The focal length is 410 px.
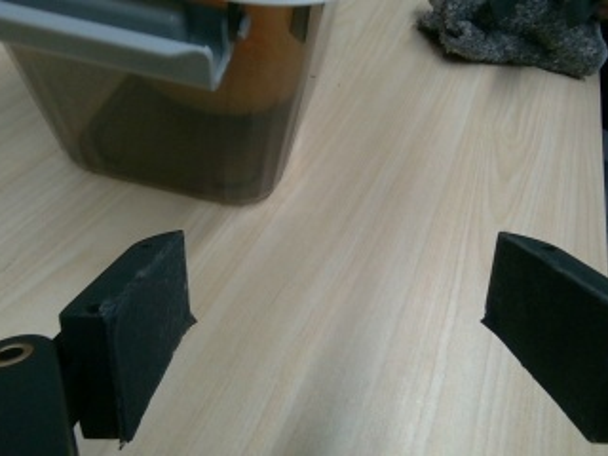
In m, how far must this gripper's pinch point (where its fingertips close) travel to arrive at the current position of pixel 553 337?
0.054

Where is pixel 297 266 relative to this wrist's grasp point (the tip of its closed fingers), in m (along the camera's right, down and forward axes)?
(-0.013, 0.013, 0.101)

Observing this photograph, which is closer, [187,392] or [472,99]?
[187,392]

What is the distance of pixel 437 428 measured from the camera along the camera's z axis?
0.174 m

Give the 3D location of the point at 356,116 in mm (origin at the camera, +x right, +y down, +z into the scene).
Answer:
(38, -81, 302)

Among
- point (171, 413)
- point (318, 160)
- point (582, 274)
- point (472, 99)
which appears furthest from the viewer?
point (472, 99)

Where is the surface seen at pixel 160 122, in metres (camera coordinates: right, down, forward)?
(-0.065, -0.048, 0.187)

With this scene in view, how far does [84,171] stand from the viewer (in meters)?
0.232

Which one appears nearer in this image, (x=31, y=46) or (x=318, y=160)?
(x=31, y=46)

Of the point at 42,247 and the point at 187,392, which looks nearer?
the point at 187,392

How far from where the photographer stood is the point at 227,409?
6.58 inches

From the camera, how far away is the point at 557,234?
0.841ft

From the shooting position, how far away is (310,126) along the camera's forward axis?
0.942 ft

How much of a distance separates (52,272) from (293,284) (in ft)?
0.376

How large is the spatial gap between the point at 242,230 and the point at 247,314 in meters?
0.049

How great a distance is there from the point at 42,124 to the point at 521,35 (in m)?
0.398

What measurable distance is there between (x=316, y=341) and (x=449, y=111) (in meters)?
0.225

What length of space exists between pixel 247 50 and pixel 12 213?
0.153m

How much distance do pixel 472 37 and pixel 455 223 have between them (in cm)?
20.0

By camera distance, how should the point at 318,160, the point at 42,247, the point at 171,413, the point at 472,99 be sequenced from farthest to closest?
1. the point at 472,99
2. the point at 318,160
3. the point at 42,247
4. the point at 171,413

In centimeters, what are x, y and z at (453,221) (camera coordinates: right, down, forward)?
(9.0, -0.4, 25.0)

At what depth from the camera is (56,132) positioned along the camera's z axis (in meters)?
0.211

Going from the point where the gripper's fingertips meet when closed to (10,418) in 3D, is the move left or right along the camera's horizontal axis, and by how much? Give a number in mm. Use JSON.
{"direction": "left", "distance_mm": 45}

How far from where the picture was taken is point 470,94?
345mm

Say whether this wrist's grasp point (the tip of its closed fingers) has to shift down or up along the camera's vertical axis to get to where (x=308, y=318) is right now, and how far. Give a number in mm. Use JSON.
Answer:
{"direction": "down", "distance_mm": 36}

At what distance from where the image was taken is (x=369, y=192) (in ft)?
0.838

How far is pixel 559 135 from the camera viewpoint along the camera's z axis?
32.5cm
